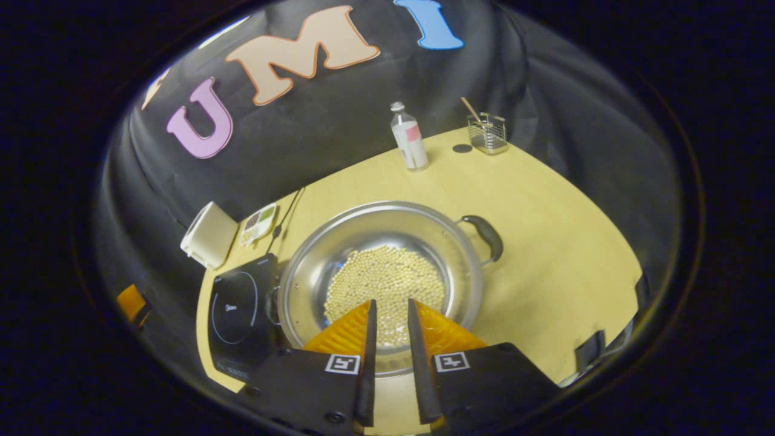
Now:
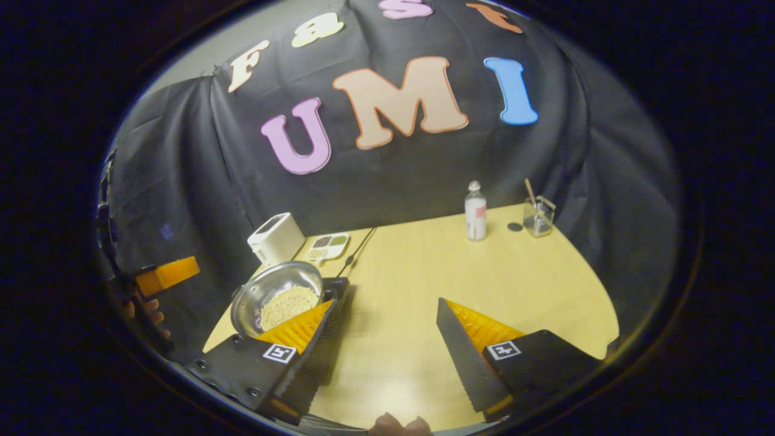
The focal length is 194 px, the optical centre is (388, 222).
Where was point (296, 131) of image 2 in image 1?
[196, 115]
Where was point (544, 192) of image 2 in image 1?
[487, 111]
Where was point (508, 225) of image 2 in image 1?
[454, 148]
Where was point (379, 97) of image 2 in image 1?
[272, 53]
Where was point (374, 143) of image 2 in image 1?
[273, 95]
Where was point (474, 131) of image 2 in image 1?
[389, 60]
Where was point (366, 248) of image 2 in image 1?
[295, 213]
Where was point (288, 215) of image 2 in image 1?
[211, 205]
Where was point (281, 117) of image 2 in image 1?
[181, 109]
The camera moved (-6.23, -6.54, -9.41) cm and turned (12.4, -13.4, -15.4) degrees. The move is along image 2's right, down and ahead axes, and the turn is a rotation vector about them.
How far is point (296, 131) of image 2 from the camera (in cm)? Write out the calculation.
Same point in image 1: (196, 115)
Lens distortion: too large to triangulate
Depth ≈ 55.2 cm
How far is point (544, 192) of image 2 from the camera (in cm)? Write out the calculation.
Same point in image 1: (487, 111)
Lens distortion: too large to triangulate
Depth ≈ 57.1 cm
